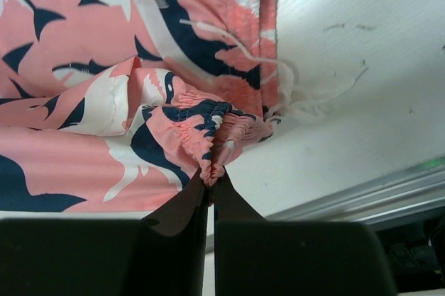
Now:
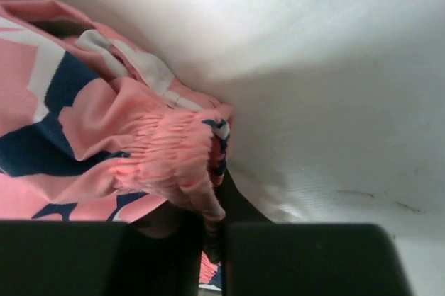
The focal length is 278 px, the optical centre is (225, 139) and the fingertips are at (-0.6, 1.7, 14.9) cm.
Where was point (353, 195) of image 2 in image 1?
[332, 30]
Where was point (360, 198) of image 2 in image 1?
[336, 31]
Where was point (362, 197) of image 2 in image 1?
[337, 29]
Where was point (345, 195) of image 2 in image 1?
[327, 32]
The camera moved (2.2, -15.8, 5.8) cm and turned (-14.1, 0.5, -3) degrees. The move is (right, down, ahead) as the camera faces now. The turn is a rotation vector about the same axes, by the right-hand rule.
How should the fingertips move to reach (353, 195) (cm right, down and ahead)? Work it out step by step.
Match in image 1: (332, 30)
Lens distortion: small
Corrected for the turn = (332, 30) rotated by (14.1, -0.5, 3) degrees = (352, -52)
Disparity in y = -52 − 195 = -247 px
Pixels from centre = -52 − 139 = -191 px
Depth = (focal length × move down − pixels from centre × move ahead) ÷ disparity = (278 × (-15.8) − (-191) × 5.8) ÷ (-247) = (-4392.4 − (-1107.8)) ÷ (-247) = -3284.6 ÷ (-247) = 13.3 cm
Right of the camera = (x − centre x) × depth ÷ focal length = (353 − 225) × 13.3 ÷ 278 = 6.1 cm
Down from the camera = (y − centre y) × depth ÷ focal length = (195 − 139) × 13.3 ÷ 278 = 2.7 cm
Offset = (right, down, depth) − fingertips = (6.1, 2.7, 13.3) − (-0.6, 1.7, 14.9) = (6.7, 1.0, -1.6) cm
Would the fingertips close on that exact spot? no
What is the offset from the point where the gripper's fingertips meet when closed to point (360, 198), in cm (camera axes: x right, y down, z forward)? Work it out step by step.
Match in image 1: (336, 31)
Lens distortion: small
Corrected for the turn = (336, 31) rotated by (14.1, -0.5, 3) degrees = (357, -50)
Disparity in y = -50 − 198 = -248 px
Pixels from centre = -50 − 139 = -189 px
Depth = (focal length × move down − pixels from centre × move ahead) ÷ disparity = (278 × (-15.8) − (-189) × 5.8) ÷ (-248) = (-4392.4 − (-1096.2)) ÷ (-248) = -3296.2 ÷ (-248) = 13.3 cm
Right of the camera = (x − centre x) × depth ÷ focal length = (360 − 225) × 13.3 ÷ 278 = 6.5 cm
Down from the camera = (y − centre y) × depth ÷ focal length = (198 − 139) × 13.3 ÷ 278 = 2.8 cm
Offset = (right, down, depth) − fingertips = (6.5, 2.8, 13.3) − (-0.6, 1.7, 14.9) = (7.1, 1.1, -1.6) cm
Would the fingertips close on that exact spot? no
